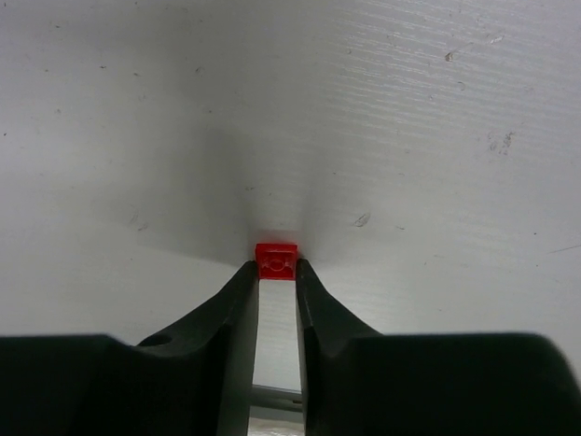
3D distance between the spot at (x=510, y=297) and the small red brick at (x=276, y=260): 10.0 cm
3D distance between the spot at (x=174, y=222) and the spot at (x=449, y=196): 10.2 cm
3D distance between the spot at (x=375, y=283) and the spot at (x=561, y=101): 8.9 cm
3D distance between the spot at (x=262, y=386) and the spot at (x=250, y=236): 10.3 cm
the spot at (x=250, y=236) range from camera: 14.4 cm
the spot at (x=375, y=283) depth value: 15.4 cm
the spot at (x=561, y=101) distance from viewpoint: 10.8 cm
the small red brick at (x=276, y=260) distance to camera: 14.4 cm
